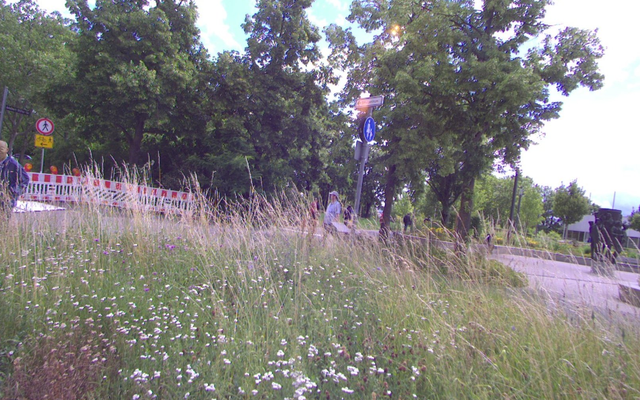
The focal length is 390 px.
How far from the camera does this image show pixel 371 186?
49.3m

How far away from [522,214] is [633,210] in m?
10.5

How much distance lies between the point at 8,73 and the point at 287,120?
26.3 meters

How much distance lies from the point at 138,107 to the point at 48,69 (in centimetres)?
448

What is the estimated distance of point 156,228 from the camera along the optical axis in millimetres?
4434

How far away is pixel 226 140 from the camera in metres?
18.4

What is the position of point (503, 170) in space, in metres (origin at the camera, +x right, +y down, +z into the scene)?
(12.43, -1.94, 26.93)

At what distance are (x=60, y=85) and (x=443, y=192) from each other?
23.9 meters

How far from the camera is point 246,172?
16.8m

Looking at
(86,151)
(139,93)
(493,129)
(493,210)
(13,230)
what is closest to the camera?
(13,230)

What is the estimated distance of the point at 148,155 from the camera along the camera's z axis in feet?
64.3

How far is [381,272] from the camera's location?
20.3 ft

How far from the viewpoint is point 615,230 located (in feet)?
67.7

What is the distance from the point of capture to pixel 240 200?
16432mm

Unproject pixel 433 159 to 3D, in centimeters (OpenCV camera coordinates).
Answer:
(384, -131, 1333)

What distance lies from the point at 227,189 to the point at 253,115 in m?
3.70

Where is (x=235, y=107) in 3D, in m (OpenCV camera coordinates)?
(-3.81, -3.98, 17.27)

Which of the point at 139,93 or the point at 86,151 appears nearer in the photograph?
the point at 139,93

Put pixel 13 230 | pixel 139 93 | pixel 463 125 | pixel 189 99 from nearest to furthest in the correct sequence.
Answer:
1. pixel 13 230
2. pixel 463 125
3. pixel 139 93
4. pixel 189 99

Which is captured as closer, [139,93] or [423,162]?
[423,162]

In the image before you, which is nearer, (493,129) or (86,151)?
(493,129)

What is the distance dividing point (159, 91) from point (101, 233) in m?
11.9

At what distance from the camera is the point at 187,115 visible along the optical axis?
55.2ft
